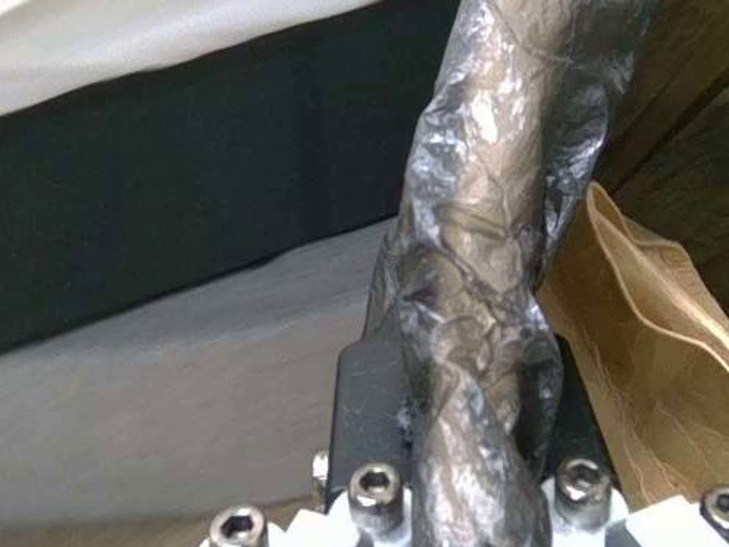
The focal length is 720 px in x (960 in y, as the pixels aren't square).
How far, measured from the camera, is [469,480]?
89mm

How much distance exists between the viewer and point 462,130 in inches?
4.29

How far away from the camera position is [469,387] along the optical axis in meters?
0.10

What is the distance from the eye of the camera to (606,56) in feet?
0.41

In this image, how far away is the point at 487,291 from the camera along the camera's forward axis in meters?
0.10

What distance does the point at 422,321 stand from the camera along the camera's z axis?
4.06 inches

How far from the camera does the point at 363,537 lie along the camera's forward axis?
0.296 ft

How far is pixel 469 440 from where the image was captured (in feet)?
0.30
